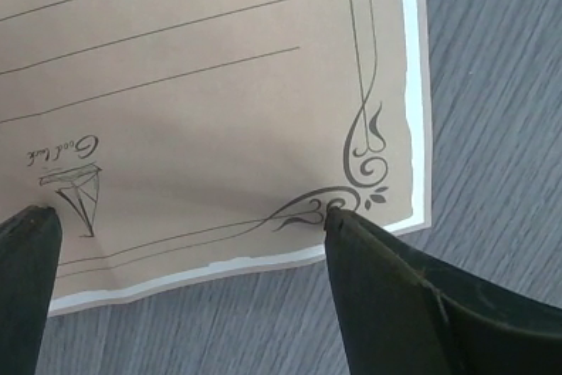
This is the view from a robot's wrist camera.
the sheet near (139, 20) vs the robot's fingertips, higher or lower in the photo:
higher
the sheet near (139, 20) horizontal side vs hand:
left
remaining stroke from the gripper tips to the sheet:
0.022 meters
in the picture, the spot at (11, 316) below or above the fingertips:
below
